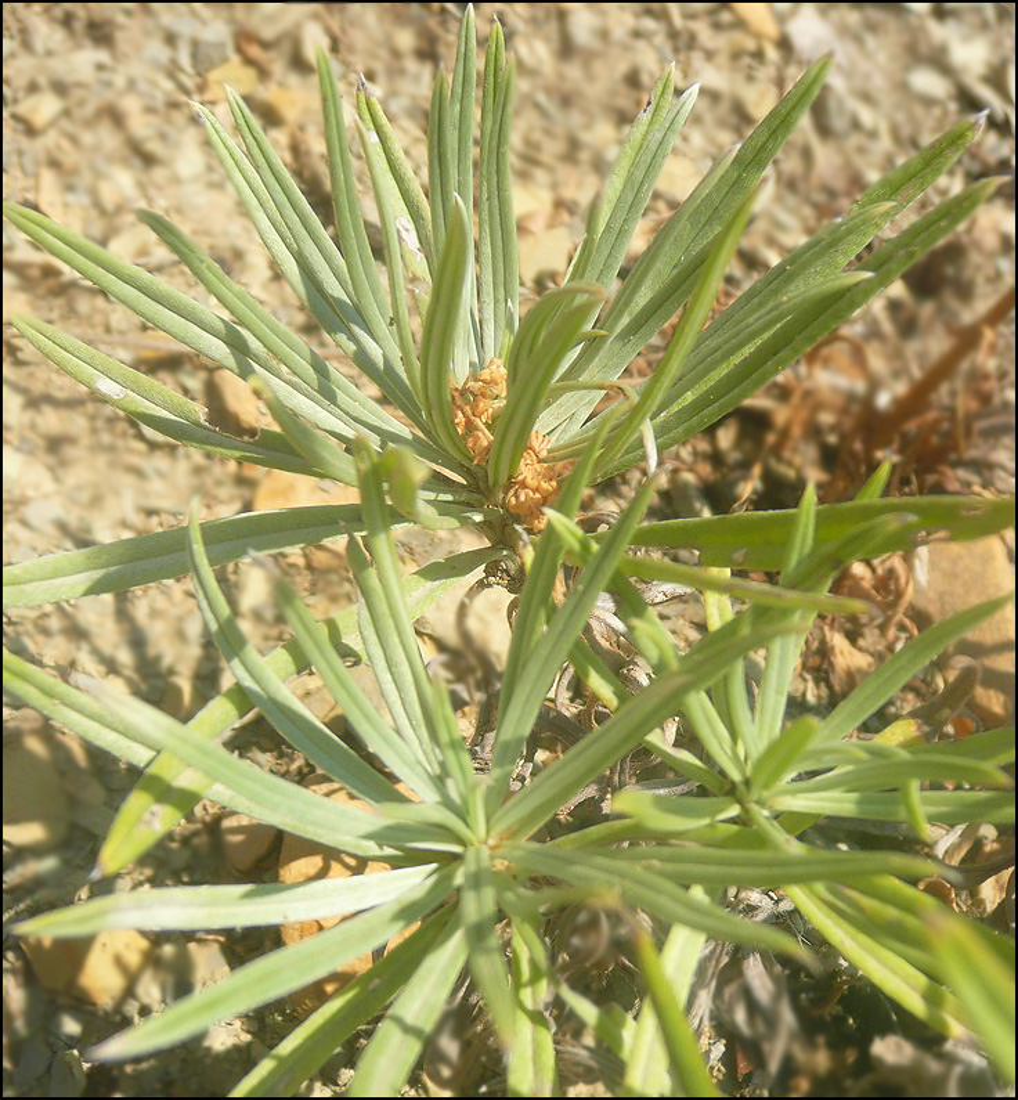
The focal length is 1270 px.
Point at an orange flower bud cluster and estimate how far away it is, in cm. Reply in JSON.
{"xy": [480, 439], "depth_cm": 17.1}
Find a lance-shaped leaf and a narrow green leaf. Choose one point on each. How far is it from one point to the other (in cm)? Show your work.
Lance-shaped leaf: pixel (231, 709), depth ≈ 14.4 cm
Narrow green leaf: pixel (226, 905), depth ≈ 13.3 cm
Difference in the image plane ≈ 1.9 cm
Depth difference = 14.4 − 13.3 = 1.1 cm
Straight-line distance = √(difference in the image plane² + depth difference²) = √(1.9² + 1.1²) = 2.2 cm
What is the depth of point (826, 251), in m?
0.160
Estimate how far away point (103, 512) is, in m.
0.253
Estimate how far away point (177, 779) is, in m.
0.139
